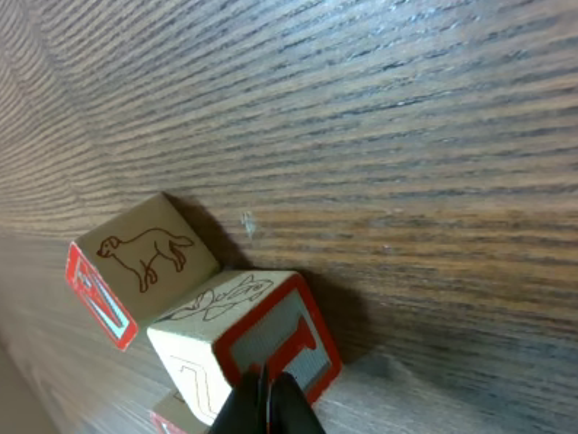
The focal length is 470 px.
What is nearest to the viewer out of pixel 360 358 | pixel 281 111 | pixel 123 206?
pixel 281 111

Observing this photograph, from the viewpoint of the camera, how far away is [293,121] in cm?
9.0

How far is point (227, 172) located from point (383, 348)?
5.4cm

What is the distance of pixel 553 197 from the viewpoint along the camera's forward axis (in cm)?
6.6

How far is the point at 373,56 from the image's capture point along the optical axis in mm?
73

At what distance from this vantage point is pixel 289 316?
103 millimetres

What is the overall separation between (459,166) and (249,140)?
0.04 metres

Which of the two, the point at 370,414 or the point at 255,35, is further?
the point at 370,414

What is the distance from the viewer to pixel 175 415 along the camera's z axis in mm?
141

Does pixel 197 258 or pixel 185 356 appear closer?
pixel 185 356

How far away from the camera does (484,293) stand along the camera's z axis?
0.08 meters

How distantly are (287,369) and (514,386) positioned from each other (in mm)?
44

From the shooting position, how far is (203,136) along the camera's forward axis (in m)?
0.11

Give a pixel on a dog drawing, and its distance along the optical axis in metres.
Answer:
[139, 249], 0.124 metres

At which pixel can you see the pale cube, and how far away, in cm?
[242, 329], 9.6 cm

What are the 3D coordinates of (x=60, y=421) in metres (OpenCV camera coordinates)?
(-0.331, 0.296, 0.663)

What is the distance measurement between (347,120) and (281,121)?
0.051 feet

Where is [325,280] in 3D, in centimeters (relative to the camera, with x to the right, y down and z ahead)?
(0.8, 1.4, 10.7)

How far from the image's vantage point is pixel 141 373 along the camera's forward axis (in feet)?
0.81
